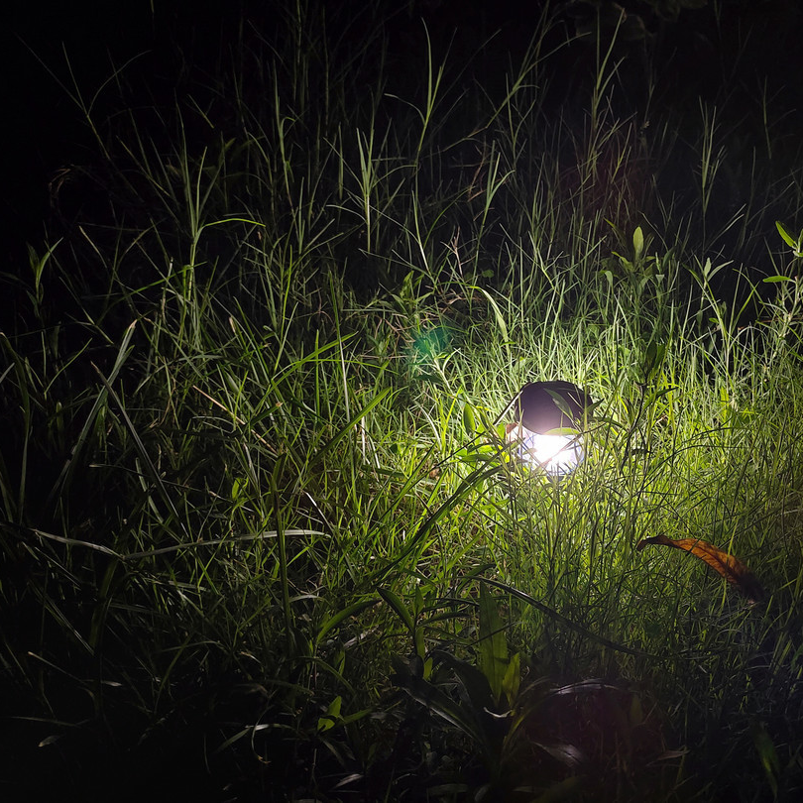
the camping lantern near 551,425 range from camera ... 1.29 m
the lantern top cap near 552,405 depth beyond the dry brown leaf near 715,562 ... 0.20 m
Distance (the dry brown leaf near 715,562, the lantern top cap near 552,405) ... 0.30 m
